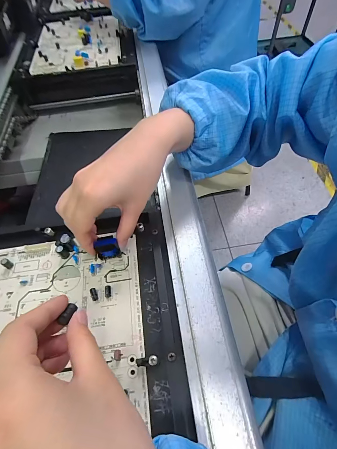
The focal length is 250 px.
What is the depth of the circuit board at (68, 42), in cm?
60.3
